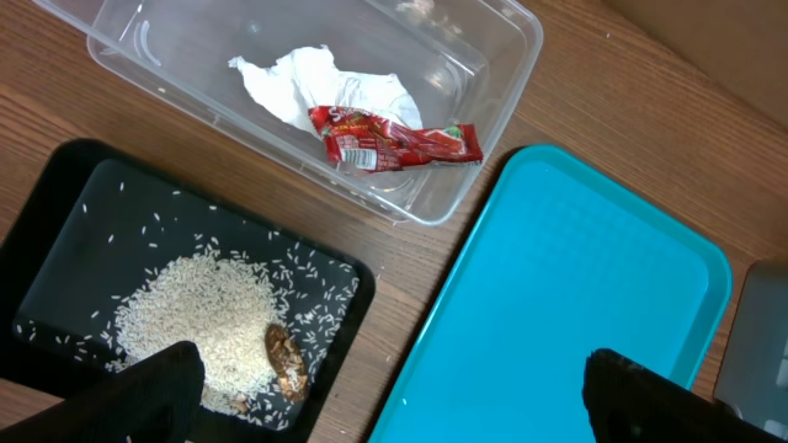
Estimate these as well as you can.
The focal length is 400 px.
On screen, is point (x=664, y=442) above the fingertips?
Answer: nope
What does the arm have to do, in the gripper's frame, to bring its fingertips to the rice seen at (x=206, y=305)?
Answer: 0.165 meters to the left, 0.146 meters down and 0.210 meters forward
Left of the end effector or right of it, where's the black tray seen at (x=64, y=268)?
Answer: left
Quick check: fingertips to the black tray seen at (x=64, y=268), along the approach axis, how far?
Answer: 0.206 meters
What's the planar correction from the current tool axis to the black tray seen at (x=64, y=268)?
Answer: 0.274 meters to the left and 0.107 meters down
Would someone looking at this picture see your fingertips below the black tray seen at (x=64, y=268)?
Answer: yep
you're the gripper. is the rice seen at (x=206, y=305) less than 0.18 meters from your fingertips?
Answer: nope
